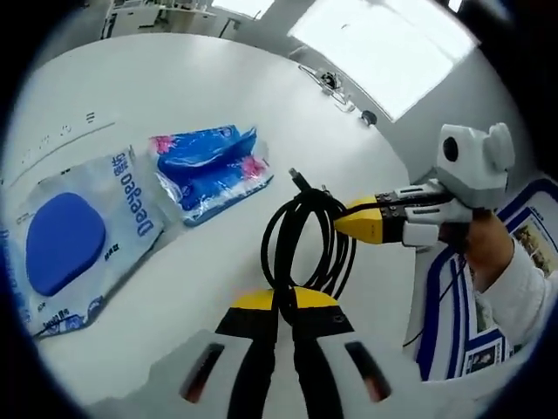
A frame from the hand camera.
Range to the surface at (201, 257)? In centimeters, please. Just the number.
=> 14.3
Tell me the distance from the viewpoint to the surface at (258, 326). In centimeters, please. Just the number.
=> 6.5
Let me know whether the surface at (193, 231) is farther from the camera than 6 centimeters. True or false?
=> true
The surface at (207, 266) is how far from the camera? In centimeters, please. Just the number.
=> 14.2
